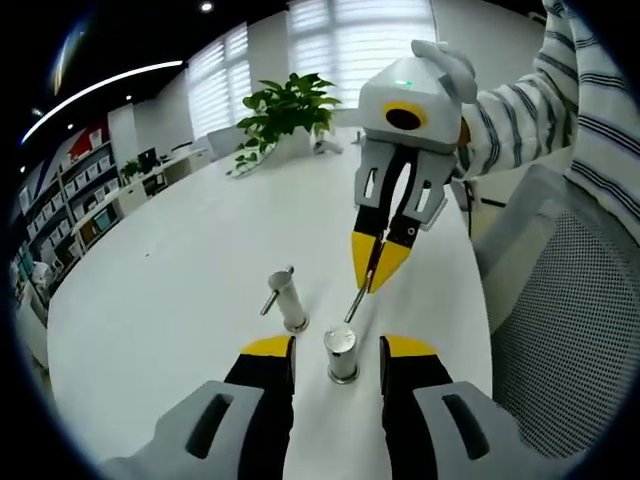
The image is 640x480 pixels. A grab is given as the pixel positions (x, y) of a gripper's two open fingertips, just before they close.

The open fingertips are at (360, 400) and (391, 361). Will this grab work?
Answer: No

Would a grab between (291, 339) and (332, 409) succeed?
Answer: No

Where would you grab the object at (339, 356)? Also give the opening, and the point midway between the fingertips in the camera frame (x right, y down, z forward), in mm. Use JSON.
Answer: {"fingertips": [[314, 360], [370, 353]], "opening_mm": 41, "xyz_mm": [6, 81, 138]}

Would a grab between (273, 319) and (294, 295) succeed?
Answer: No

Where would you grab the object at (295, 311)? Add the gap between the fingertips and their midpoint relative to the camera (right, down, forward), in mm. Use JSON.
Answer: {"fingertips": [[255, 340], [309, 278]], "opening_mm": 80, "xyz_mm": [-45, 55, 178]}

